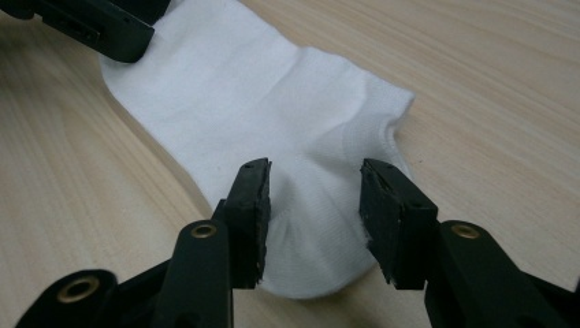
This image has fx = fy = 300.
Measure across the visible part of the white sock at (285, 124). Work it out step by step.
Actual span: about 7.7 cm
Endpoints: (201, 190), (358, 68)
Span in the image = sqrt((358 - 201)^2 + (190 - 68)^2) = 199 px
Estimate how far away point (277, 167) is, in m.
0.104
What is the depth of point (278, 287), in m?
0.091
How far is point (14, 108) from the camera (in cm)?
15.6
